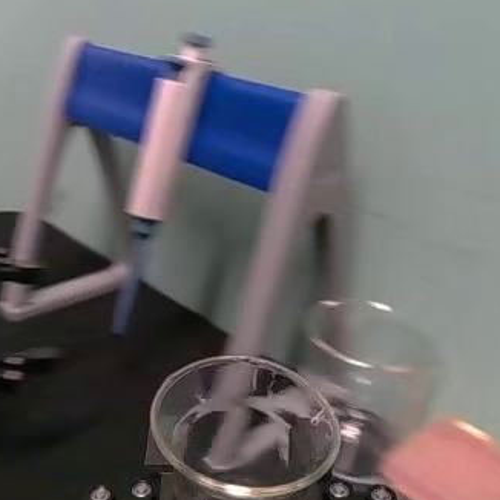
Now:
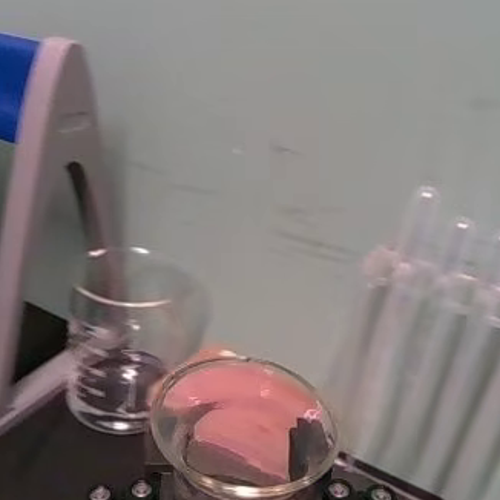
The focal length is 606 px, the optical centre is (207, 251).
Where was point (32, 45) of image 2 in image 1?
[293, 96]
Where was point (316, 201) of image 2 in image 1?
out of view
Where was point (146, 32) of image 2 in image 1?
[402, 82]
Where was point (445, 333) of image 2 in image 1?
out of view
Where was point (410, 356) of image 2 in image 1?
out of view
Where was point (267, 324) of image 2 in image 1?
out of view
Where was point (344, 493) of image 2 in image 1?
on the gripper
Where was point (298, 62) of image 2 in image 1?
out of view
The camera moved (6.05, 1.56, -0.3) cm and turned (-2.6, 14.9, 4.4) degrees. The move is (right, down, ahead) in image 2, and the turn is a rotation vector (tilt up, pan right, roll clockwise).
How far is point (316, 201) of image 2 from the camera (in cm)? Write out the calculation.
Same point in image 1: out of view, so can't triangulate
Depth ≈ 42.0 cm
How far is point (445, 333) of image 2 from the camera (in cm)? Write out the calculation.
Same point in image 1: out of view, so can't triangulate
Depth ≈ 39.8 cm
